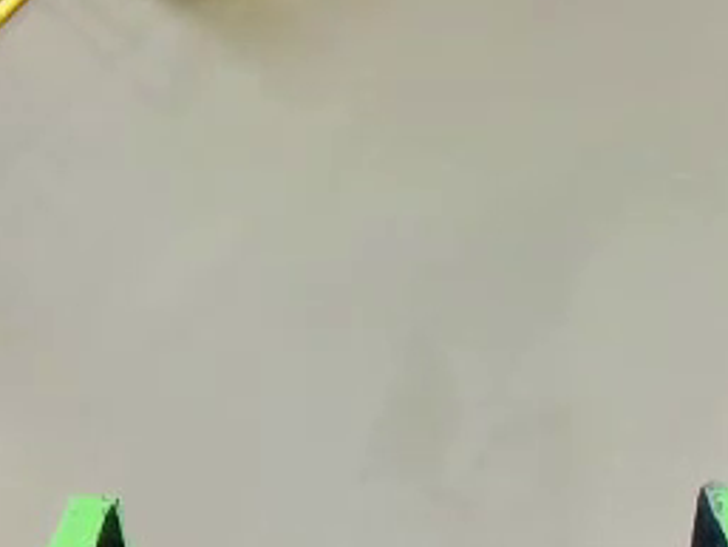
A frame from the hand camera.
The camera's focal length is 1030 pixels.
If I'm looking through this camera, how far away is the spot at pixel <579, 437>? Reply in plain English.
In this image, the depth of the spot at pixel <579, 437> is roughly 47.2 cm.
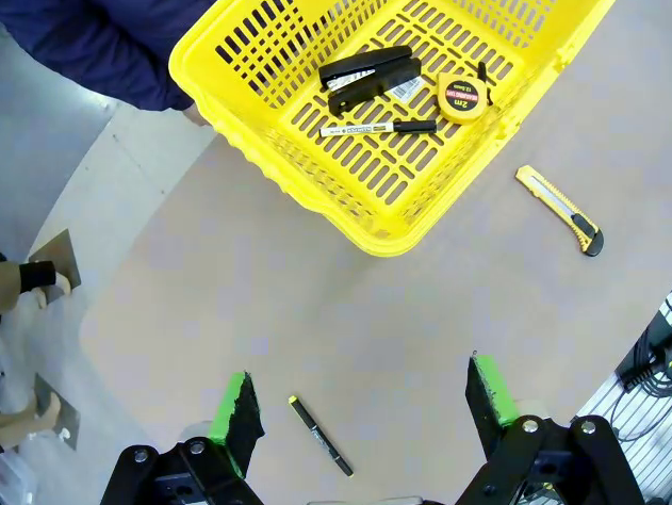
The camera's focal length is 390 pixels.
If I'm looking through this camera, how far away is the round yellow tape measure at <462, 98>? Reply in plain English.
In this image, the depth of the round yellow tape measure at <462, 98> is roughly 40.1 cm.
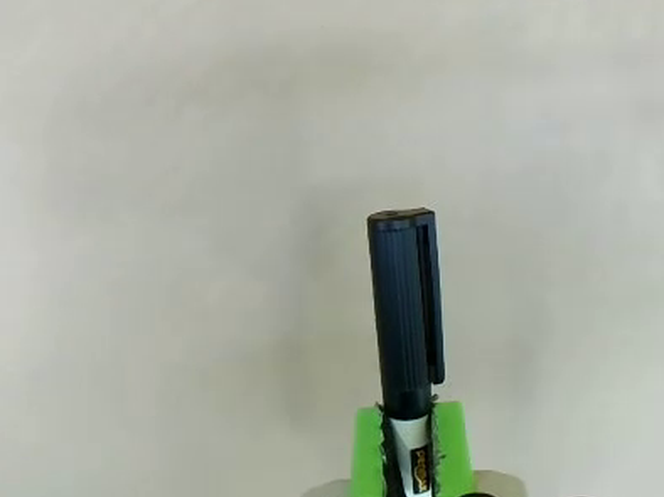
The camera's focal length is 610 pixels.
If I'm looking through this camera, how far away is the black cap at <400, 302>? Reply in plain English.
In this image, the depth of the black cap at <400, 302> is roughly 13.0 cm.
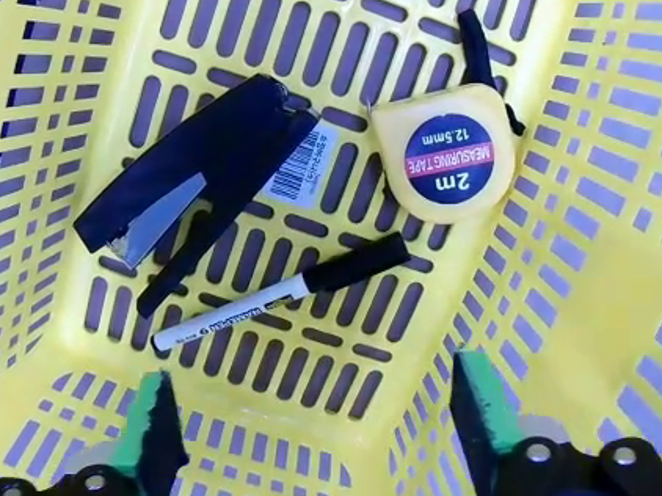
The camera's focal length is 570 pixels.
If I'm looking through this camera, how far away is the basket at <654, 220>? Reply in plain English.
In this image, the depth of the basket at <654, 220> is roughly 16.0 cm.
